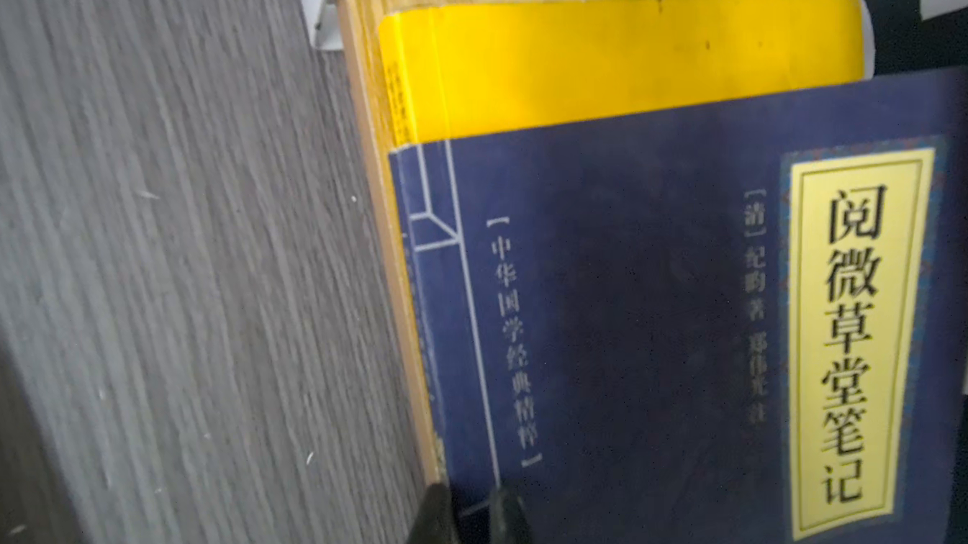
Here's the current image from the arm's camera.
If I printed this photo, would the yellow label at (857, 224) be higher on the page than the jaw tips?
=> yes
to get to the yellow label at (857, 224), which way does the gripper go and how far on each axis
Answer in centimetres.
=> right: 9.0 centimetres, then up: 3.9 centimetres, then forward: 3.9 centimetres
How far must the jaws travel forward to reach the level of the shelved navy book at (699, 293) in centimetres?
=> approximately 2.8 centimetres
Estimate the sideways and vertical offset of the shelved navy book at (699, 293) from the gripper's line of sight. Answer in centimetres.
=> right: 5.0 centimetres, then up: 2.9 centimetres
